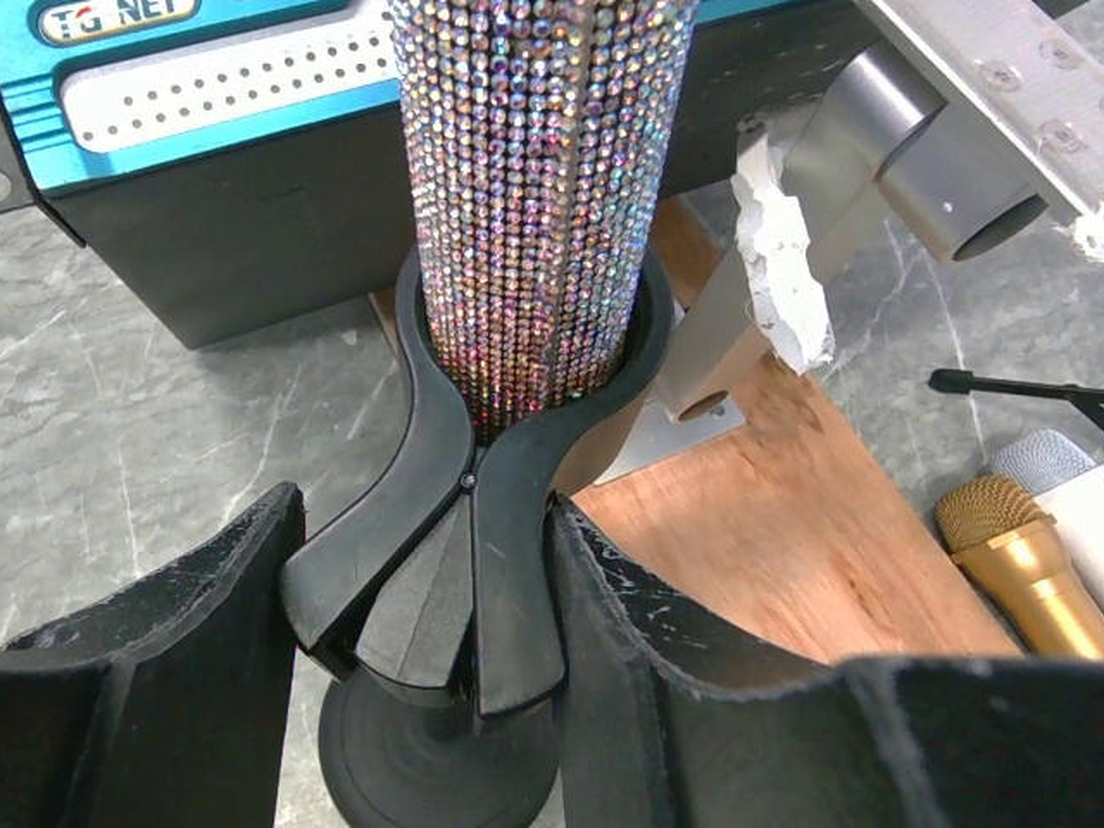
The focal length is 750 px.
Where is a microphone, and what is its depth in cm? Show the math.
Pixel: (1009, 552)
Endpoints: (1002, 607), (1065, 550)
Size in the image = sqrt((1065 - 1002)^2 + (607 - 550)^2) = 85 px
Real size ≈ 4.0 cm
Depth = focal length * real size / size in the image = 750 * 4.0 / 85 = 35.3 cm
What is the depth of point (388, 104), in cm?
17.0
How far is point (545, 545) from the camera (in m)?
0.125
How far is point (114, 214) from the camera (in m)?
0.174
